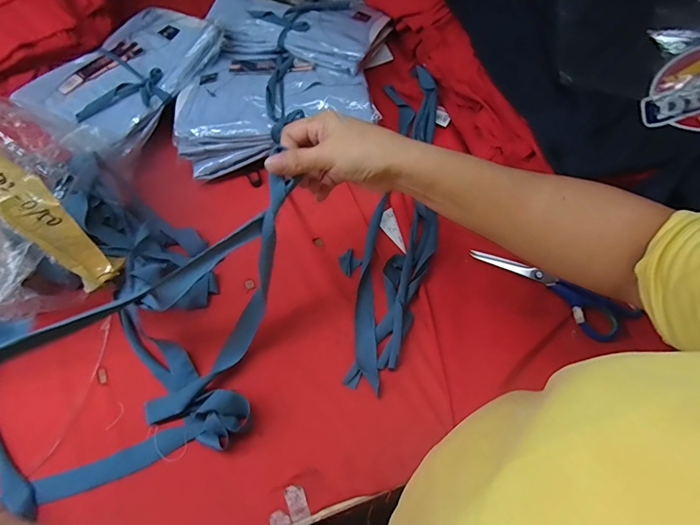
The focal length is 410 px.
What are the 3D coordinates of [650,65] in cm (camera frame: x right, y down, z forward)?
(36.5, -24.1, 50.2)

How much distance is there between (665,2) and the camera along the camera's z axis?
51.4 centimetres

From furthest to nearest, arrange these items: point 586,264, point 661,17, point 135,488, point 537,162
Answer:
point 661,17
point 537,162
point 135,488
point 586,264

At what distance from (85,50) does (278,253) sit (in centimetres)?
45.7

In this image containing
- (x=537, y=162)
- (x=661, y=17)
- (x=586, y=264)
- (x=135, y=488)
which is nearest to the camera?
(x=586, y=264)

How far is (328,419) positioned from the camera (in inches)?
17.05

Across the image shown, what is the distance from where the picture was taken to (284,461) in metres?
0.421

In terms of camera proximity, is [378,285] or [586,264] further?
[378,285]

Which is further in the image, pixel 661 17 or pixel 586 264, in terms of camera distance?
pixel 661 17

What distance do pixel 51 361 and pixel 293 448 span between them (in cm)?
29.7

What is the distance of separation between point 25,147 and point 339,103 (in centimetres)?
34.9

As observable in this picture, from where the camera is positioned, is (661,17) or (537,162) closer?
(537,162)

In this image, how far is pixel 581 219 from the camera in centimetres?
31.7

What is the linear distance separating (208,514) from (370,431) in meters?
0.176

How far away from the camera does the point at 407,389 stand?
0.442m

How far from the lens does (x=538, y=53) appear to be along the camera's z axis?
0.491m

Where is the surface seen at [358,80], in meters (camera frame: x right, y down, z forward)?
(0.012, -0.250, 0.566)

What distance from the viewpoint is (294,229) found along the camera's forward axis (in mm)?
530

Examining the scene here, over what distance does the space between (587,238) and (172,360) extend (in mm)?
427

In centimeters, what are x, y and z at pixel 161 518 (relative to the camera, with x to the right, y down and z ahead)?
(-18.2, 24.8, 39.8)

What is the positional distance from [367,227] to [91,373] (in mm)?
361

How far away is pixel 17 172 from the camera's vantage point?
0.359 m

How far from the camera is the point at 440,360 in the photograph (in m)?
0.450
